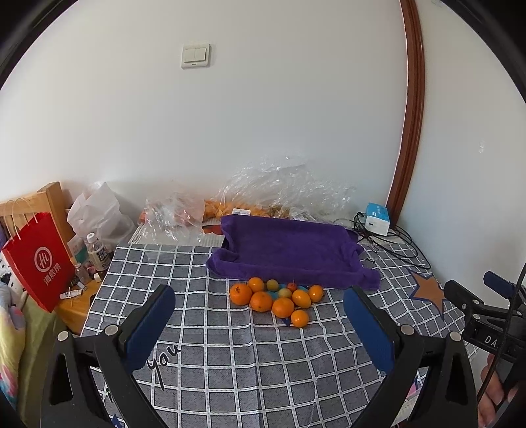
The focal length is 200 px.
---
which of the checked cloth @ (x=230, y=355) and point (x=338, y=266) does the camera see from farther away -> Point (x=338, y=266)
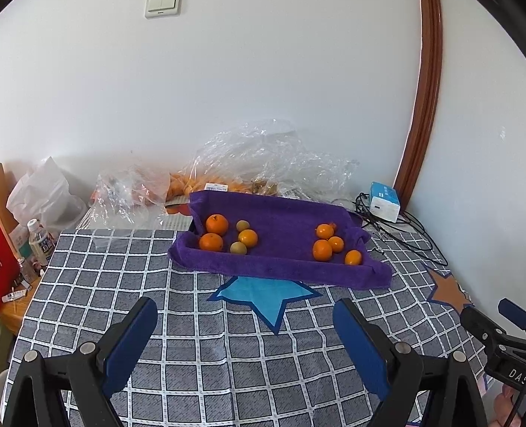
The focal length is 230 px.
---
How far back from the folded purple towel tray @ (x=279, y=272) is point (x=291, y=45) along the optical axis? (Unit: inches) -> 5.7 inches
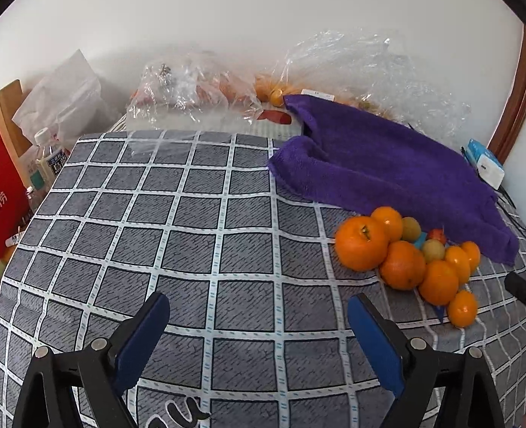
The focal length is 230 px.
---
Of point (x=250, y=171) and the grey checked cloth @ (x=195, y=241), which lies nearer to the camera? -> The grey checked cloth @ (x=195, y=241)
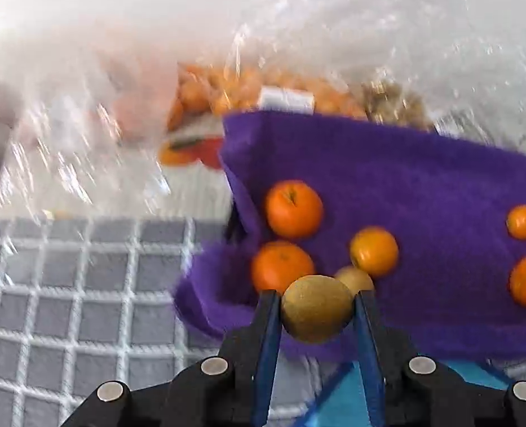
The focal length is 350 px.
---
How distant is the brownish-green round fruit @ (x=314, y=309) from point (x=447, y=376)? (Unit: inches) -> 2.2 inches
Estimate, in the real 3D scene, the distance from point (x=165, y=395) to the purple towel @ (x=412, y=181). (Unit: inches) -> 11.5 inches
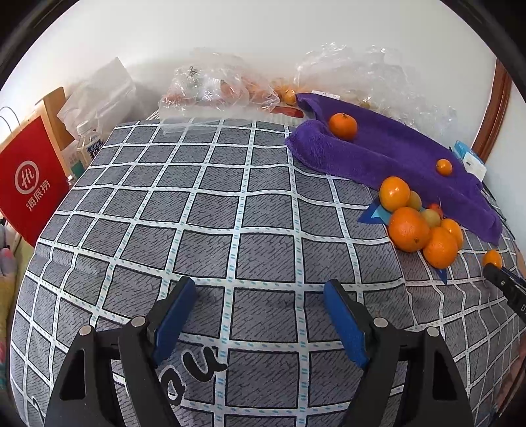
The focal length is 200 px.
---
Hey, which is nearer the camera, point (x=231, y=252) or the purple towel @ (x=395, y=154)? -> Point (x=231, y=252)
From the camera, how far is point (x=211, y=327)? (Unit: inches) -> 3.9 inches
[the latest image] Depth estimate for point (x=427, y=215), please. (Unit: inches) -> 5.9 inches
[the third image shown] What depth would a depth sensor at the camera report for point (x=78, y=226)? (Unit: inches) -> 6.2 inches
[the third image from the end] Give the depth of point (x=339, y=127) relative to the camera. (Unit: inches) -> 12.8 inches
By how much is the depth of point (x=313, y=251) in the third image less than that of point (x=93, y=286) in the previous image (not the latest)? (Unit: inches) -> 2.2 inches
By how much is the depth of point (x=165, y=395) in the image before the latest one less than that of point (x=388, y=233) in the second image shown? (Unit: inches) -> 17.8 inches
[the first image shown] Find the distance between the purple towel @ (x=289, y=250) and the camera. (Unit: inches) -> 20.1 inches
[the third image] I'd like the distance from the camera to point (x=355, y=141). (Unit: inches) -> 12.1 inches
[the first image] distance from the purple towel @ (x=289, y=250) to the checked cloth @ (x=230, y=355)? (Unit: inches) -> 12.0 inches
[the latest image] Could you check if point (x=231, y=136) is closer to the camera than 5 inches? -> No
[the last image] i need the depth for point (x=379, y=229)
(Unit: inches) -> 6.0 inches
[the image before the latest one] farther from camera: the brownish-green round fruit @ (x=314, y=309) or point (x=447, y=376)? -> The brownish-green round fruit @ (x=314, y=309)
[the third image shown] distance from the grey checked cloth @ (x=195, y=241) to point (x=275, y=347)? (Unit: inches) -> 3.8 inches
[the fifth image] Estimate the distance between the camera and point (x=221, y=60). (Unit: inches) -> 13.6 inches
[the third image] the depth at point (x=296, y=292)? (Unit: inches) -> 5.8 inches
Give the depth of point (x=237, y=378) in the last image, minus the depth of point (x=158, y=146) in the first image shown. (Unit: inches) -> -19.2 inches
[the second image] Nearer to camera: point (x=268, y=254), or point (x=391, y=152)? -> Point (x=268, y=254)
